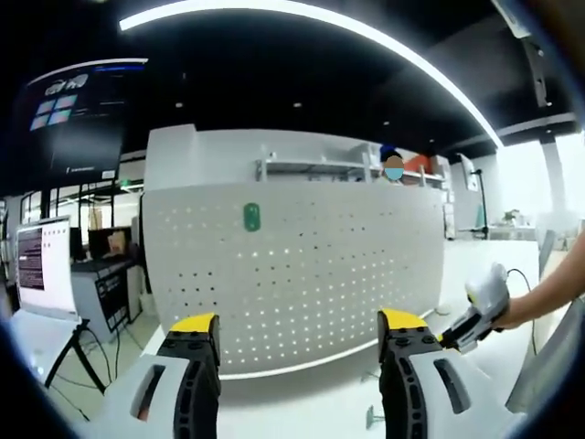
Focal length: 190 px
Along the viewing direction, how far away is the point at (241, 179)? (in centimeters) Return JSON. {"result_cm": 265.9}
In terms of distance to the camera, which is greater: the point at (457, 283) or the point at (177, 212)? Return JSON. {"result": "point at (457, 283)"}
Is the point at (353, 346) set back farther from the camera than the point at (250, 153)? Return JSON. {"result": false}
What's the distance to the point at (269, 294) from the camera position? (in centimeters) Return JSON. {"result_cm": 30.8}
